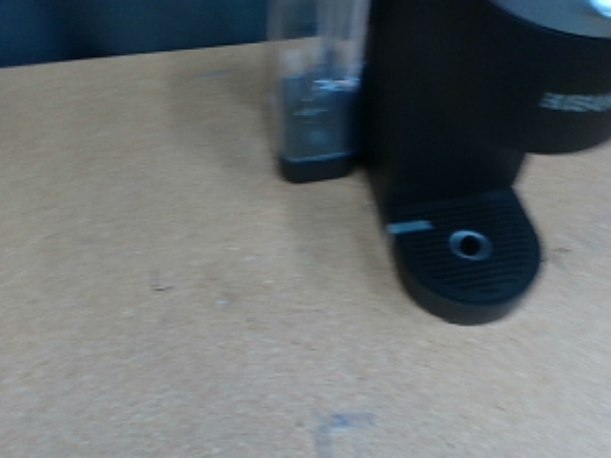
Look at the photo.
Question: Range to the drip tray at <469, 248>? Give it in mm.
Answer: Estimated at 516 mm.

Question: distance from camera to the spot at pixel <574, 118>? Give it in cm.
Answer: Around 32.3 cm.

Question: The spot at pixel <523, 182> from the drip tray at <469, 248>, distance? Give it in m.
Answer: ~0.121 m

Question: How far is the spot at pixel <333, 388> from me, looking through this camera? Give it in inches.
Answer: It's 18.6 in away.

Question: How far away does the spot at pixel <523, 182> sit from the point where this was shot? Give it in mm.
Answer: Depth: 594 mm.

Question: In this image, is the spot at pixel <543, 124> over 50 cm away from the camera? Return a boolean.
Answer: false

